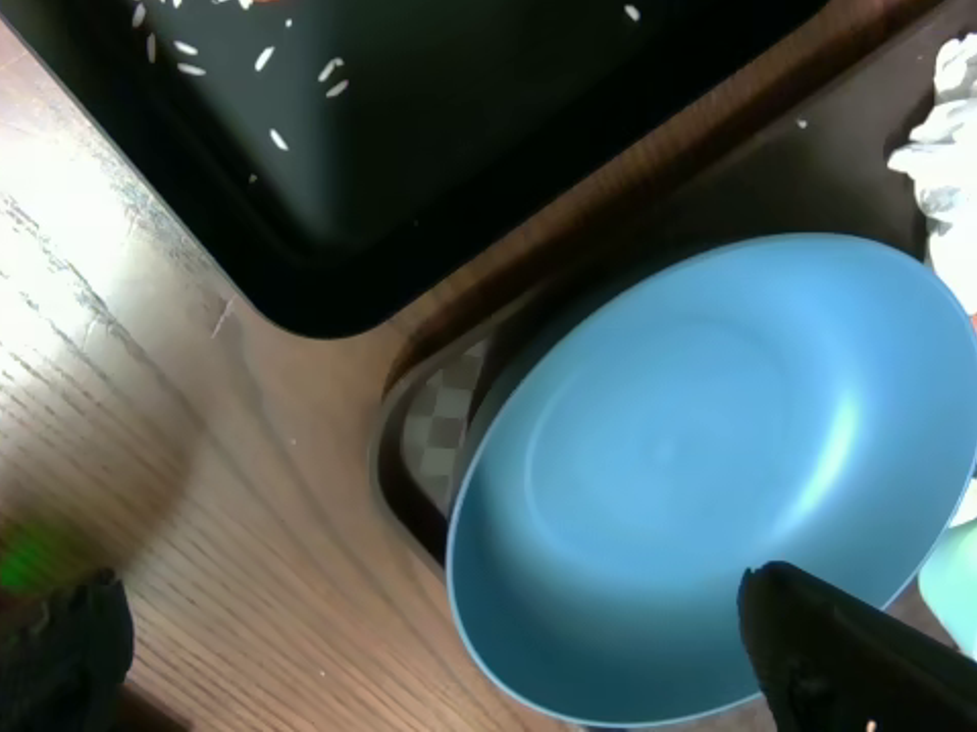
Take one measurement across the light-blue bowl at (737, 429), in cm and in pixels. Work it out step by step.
True span ≈ 19.6 cm
Opposite edges: (468, 645), (959, 308)
Span in pixels = √((959 - 468)² + (645 - 308)²) = 596 px
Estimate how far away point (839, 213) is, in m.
0.242
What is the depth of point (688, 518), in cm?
28.5
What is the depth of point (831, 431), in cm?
27.3
